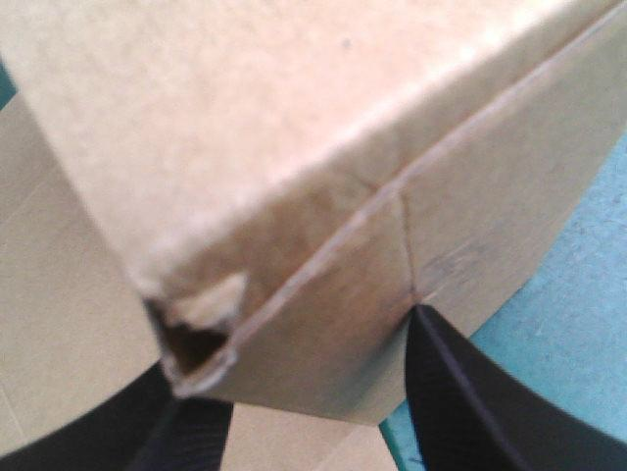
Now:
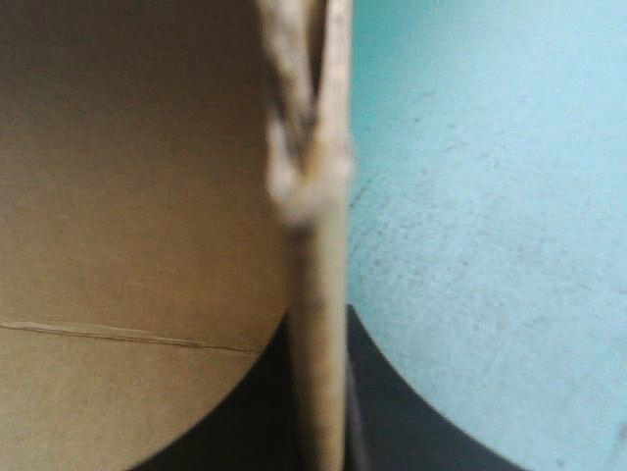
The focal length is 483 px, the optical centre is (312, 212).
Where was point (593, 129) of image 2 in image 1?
out of view
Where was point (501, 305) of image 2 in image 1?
out of view
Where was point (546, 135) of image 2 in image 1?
out of view
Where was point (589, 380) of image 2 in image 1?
out of view
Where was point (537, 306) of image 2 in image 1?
out of view
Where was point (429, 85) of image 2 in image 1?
out of view
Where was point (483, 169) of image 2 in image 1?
out of view
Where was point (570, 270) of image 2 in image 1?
out of view
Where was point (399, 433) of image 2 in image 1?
on the gripper
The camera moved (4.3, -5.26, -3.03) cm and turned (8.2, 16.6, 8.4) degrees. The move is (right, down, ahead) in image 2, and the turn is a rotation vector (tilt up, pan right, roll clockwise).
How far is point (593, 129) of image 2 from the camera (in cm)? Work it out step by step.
Same point in image 1: out of view, so can't triangulate
Depth by eye ~ 31.3 cm
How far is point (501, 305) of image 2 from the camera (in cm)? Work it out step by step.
Same point in image 1: out of view, so can't triangulate
Depth by eye ~ 28.2 cm
